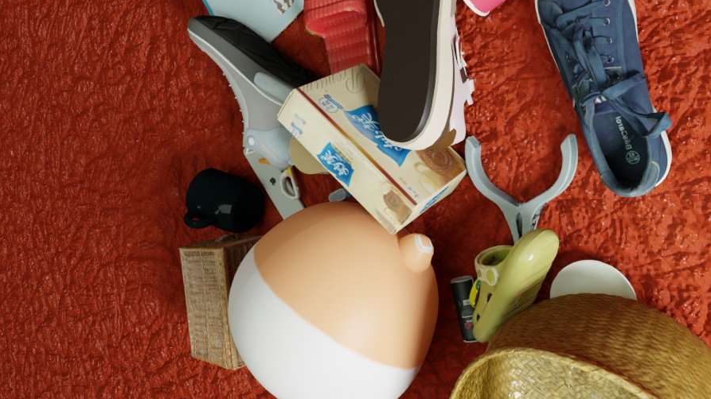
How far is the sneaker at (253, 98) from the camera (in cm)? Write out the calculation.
Edges: (190, 19), (287, 168)
True size across the view ~ 26.5 cm
Size in the image = sqrt((287 - 190)**2 + (168 - 19)**2) = 178 px
Focal length ~ 730 px
Distance = focal length * true size / size in the image = 730 * 26.5 / 178 = 108.7 cm
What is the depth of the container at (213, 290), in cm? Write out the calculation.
Edges: (228, 234), (212, 364)
True size across the view ~ 20.4 cm
Size in the image = sqrt((228 - 212)**2 + (364 - 234)**2) = 131 px
Distance = focal length * true size / size in the image = 730 * 20.4 / 131 = 113.7 cm
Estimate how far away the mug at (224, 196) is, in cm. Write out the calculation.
Edges: (185, 201), (264, 201)
True size across the view ~ 12.3 cm
Size in the image = 264 - 185 = 79 px
Distance = focal length * true size / size in the image = 730 * 12.3 / 79 = 113.7 cm
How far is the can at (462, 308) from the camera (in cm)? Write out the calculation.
Edges: (464, 275), (465, 342)
True size across the view ~ 8.8 cm
Size in the image = sqrt((465 - 464)**2 + (342 - 275)**2) = 67 px
Distance = focal length * true size / size in the image = 730 * 8.8 / 67 = 95.9 cm
